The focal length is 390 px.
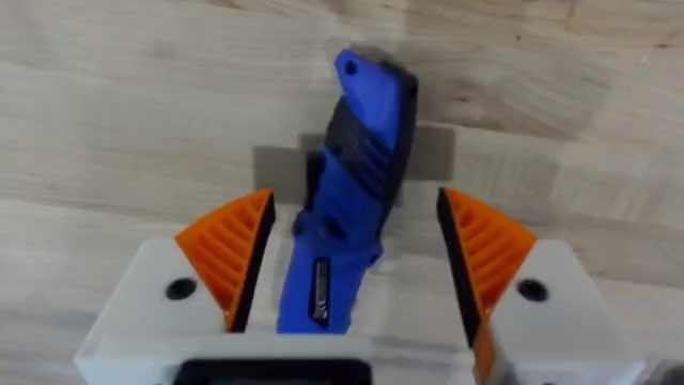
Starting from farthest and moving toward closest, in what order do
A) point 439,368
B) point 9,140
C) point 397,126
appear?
point 439,368 → point 9,140 → point 397,126

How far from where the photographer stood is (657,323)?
0.277 metres

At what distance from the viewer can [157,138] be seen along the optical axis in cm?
23.8

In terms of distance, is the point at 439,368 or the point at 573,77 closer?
the point at 573,77

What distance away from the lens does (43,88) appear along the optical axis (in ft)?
0.751

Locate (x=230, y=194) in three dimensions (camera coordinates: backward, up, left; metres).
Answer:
(-0.250, -0.005, 0.074)

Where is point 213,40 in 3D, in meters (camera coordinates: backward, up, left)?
(-0.215, 0.081, 0.073)

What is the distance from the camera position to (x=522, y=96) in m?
0.220

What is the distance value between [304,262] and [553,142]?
0.527 feet

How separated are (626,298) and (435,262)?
0.136 m

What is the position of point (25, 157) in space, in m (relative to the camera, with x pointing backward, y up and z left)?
(-0.246, 0.018, 0.203)

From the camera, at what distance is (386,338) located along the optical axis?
0.294m

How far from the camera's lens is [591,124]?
224mm

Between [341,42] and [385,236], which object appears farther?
[385,236]

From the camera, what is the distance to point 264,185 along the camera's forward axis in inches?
9.71

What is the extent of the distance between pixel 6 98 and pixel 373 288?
0.257m

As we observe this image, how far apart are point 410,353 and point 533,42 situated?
0.752ft

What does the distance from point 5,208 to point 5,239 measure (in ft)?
0.084

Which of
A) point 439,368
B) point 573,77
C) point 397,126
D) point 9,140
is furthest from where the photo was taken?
point 439,368

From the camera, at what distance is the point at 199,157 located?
24.1cm

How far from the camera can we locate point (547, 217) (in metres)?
0.247

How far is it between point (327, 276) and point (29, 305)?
244 mm

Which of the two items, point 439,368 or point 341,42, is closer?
point 341,42
